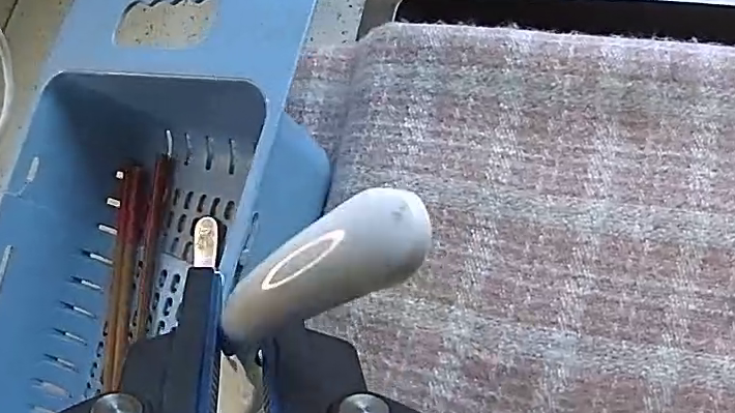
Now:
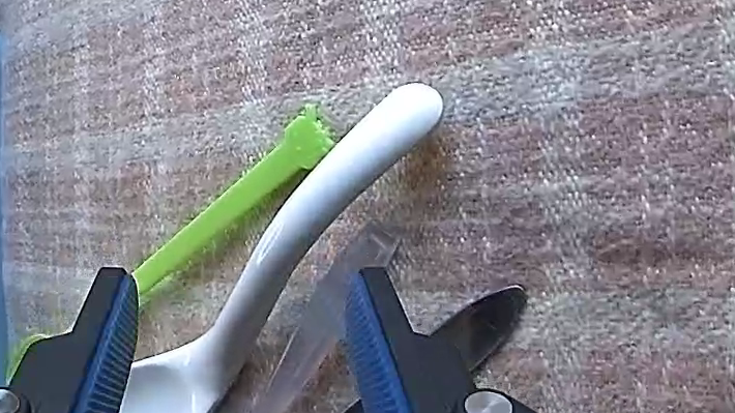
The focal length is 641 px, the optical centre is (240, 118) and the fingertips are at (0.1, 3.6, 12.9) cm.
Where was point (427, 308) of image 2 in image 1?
out of view
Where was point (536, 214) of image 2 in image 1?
out of view
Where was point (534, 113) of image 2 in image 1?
out of view
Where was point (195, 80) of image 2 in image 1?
[620, 313]
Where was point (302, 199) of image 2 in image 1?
out of view
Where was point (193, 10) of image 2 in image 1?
[632, 254]
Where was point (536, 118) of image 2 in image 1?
out of view
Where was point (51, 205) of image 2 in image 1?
[397, 359]
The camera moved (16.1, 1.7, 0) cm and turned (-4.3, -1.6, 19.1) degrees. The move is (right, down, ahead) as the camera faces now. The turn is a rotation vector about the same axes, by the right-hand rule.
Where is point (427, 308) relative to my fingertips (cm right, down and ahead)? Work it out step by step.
Match in image 1: out of view, so can't triangulate
Depth ≈ 13.1 cm
Right of the camera ≈ 4.1 cm
Down from the camera ≈ 4.1 cm
From the fingertips = (right, down, depth) - fingertips = (4.1, 4.1, 13.1) - (0.1, 3.6, 12.9) = (4.0, 0.5, 0.2) cm
Between the fingers? maybe
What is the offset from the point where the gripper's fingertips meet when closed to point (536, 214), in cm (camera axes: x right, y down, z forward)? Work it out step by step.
Match in image 1: out of view, so can't triangulate
Depth ≈ 11.6 cm
Right of the camera ≈ 5.9 cm
Down from the camera ≈ 1.9 cm
From the fingertips = (right, down, depth) - fingertips = (5.9, 1.9, 11.6) - (0.1, 3.6, 12.9) = (5.8, -1.7, -1.3) cm
Between the fingers? no
